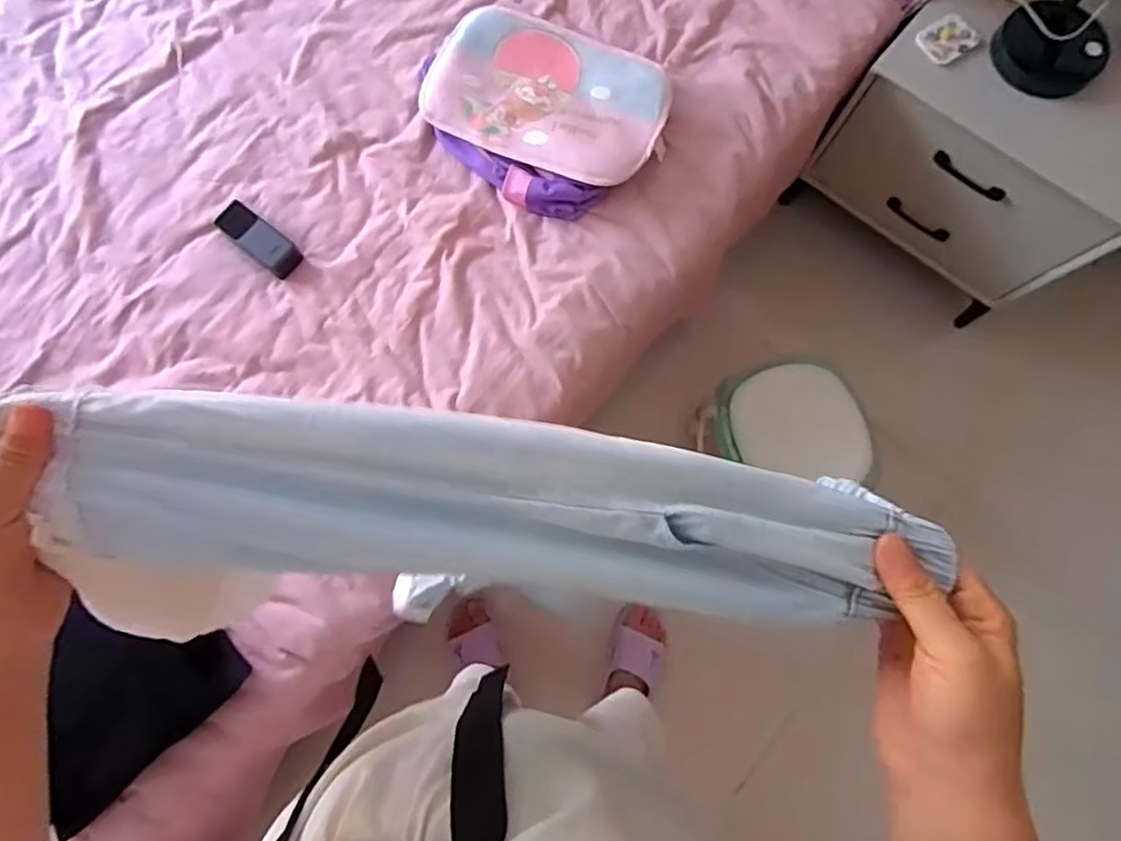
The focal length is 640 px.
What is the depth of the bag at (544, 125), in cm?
100.3
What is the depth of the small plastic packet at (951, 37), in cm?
103.3
